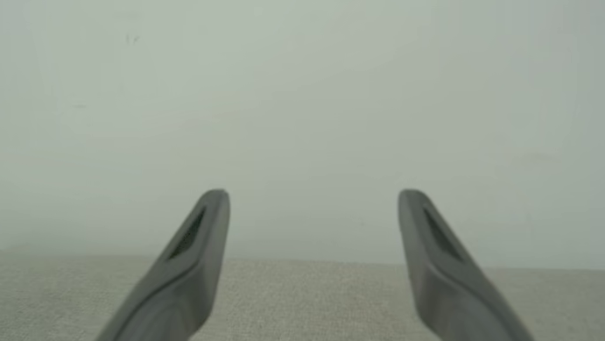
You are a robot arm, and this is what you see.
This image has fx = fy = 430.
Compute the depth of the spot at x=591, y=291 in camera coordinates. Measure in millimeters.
397 mm.
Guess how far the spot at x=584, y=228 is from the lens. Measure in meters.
0.586 m.
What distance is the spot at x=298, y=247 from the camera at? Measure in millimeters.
666 mm.
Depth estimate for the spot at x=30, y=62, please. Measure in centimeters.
63.3 cm.
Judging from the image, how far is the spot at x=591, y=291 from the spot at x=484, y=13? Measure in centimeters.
33.5 cm.
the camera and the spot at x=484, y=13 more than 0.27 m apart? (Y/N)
Y.
